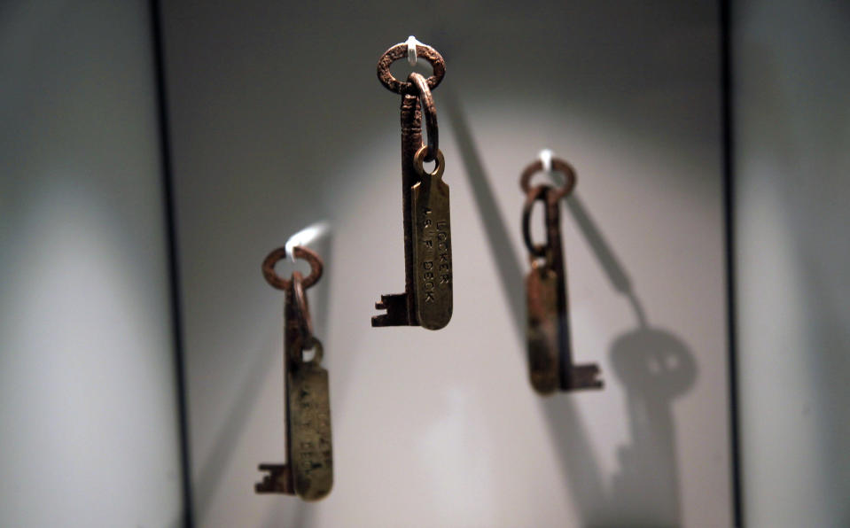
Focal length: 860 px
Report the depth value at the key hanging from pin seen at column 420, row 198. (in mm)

Approximately 254 mm.

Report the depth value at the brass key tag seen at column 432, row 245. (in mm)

Approximately 256 mm.

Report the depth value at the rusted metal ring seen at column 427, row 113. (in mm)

Approximately 250 mm.

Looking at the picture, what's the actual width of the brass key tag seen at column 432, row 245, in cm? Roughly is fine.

Looks like 1 cm.

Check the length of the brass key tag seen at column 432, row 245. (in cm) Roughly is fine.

5 cm or so.

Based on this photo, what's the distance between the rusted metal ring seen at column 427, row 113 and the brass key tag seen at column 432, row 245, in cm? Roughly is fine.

Somewhere around 4 cm.

